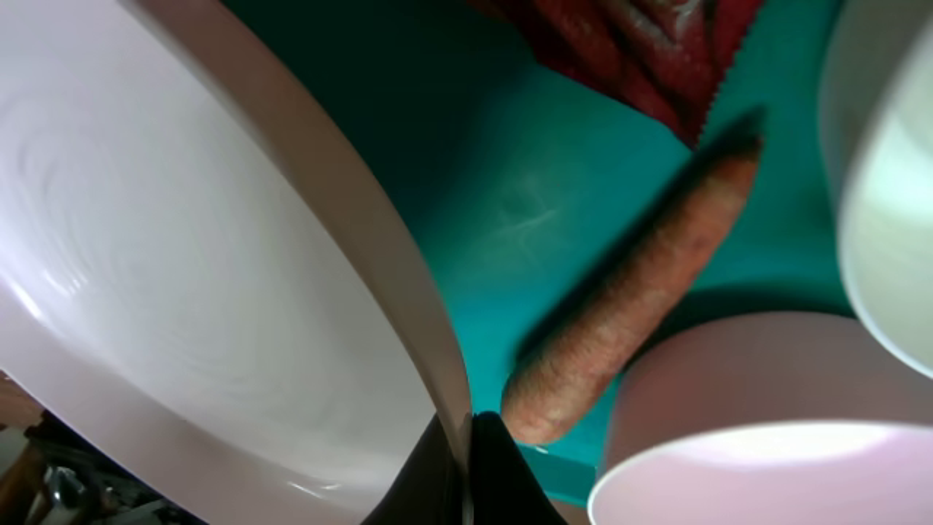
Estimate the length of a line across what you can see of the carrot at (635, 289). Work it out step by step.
Actual span: about 1.8 cm
Opposite edges: (614, 270), (664, 316)
Apparent span = sqrt((664 - 614)^2 + (316 - 270)^2) = 68 px
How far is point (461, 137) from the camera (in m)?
0.129
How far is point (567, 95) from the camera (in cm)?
11.6
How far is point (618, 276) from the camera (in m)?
0.135
